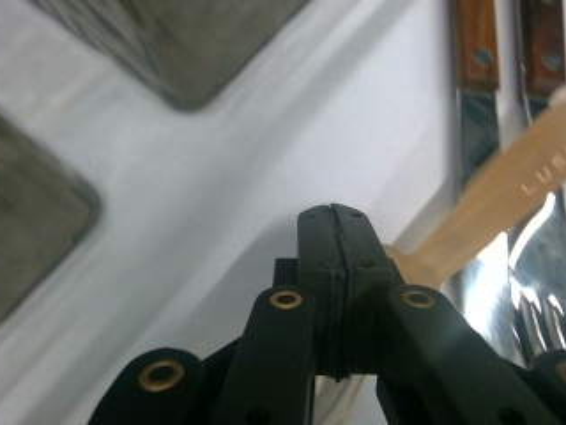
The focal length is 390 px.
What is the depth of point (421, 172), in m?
0.121
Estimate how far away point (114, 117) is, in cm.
12.4
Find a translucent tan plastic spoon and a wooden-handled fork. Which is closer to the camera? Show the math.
Translucent tan plastic spoon: at (529, 177), depth ≈ 8.8 cm
Wooden-handled fork: at (550, 266), depth ≈ 11.2 cm
Comparison: 8.8 < 11.2
Answer: translucent tan plastic spoon
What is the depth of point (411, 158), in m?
0.122
